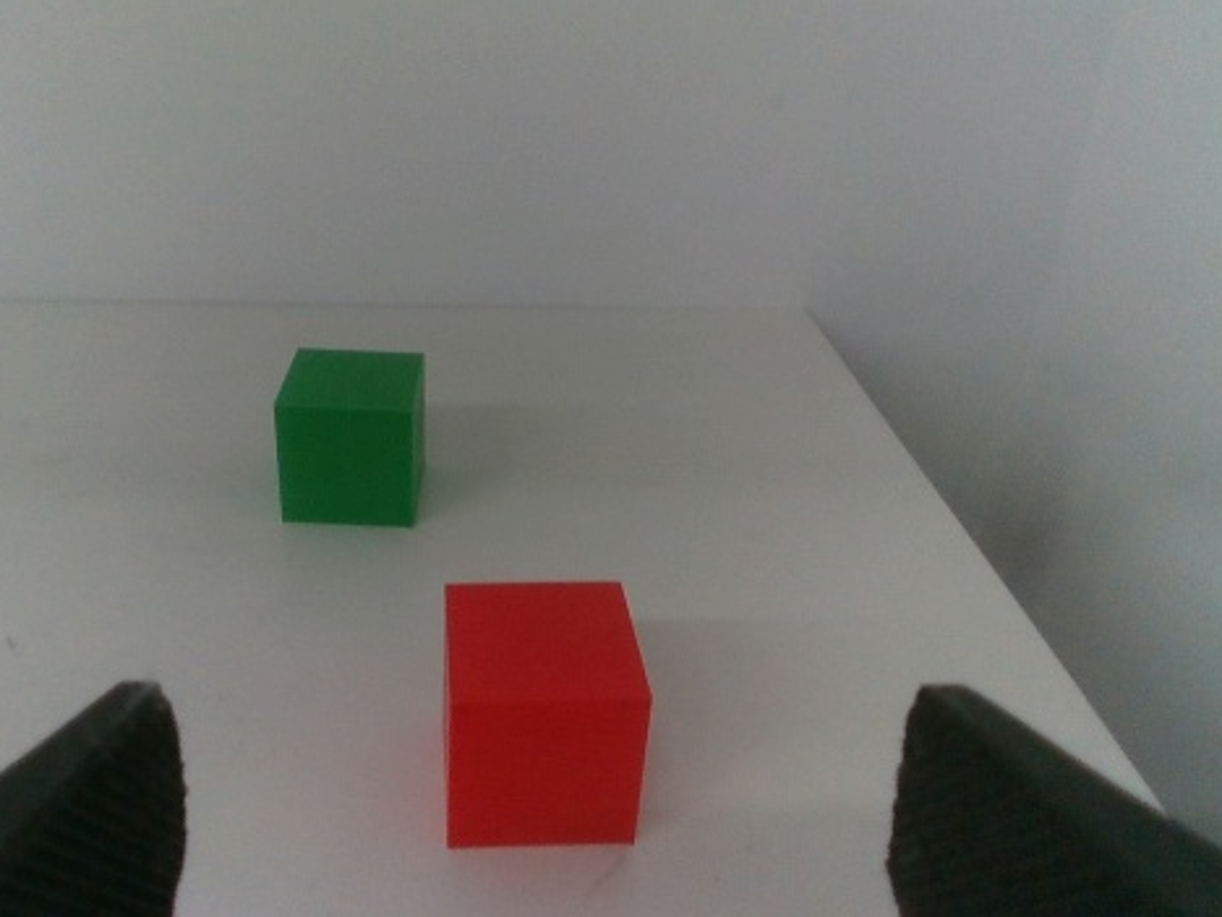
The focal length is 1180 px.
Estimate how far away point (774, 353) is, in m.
0.598
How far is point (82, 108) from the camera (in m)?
0.582
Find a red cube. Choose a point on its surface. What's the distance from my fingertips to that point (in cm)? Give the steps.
Where the fingertips would meet: at (538, 771), depth ~ 11.9 cm
Red cube: at (544, 714), depth ~ 28.6 cm
Forward = object depth - fingertip depth = 28.6 - 11.9 = 16.7 cm
Right of the fingertips ~ 1.2 cm
Down from the fingertips ~ 3.1 cm
Distance = sqrt(forward**2 + right**2 + down**2) = sqrt(16.7**2 + 1.2**2 + 3.1**2) = 17.0 cm
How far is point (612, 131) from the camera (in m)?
0.597
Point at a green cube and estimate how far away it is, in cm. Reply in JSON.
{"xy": [351, 434], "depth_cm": 42.8}
